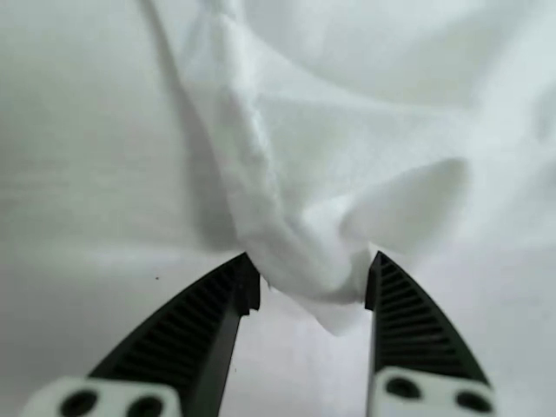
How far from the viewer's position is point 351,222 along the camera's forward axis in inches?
5.09

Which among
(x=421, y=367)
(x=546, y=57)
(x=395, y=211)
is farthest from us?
(x=395, y=211)

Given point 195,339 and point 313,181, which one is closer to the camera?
point 195,339

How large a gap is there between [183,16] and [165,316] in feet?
0.237

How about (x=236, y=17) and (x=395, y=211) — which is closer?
(x=236, y=17)

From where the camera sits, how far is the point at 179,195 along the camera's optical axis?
0.117 meters

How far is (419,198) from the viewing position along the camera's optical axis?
13.0 cm

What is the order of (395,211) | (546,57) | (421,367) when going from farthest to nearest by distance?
1. (395,211)
2. (546,57)
3. (421,367)

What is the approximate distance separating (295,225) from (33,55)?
8.1 centimetres

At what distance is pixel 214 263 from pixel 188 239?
0.013m

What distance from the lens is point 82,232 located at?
120mm

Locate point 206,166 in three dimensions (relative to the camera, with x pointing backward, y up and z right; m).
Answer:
(-0.112, 0.012, -0.020)

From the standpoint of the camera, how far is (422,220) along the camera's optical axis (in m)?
0.134

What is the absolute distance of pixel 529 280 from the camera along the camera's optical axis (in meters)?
0.158

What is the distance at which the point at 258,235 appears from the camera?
126mm

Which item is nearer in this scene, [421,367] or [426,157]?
[421,367]

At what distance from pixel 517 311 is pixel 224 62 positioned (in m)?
0.158

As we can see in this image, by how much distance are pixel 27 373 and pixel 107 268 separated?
6.7 centimetres

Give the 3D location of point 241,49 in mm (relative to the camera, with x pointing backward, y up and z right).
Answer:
(-97, 39, -9)

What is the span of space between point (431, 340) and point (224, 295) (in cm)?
5.5

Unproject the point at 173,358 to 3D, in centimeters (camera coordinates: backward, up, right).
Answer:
(-8.7, -3.3, -2.3)

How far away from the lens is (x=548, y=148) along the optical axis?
124 mm

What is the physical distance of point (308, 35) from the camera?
9.6 cm
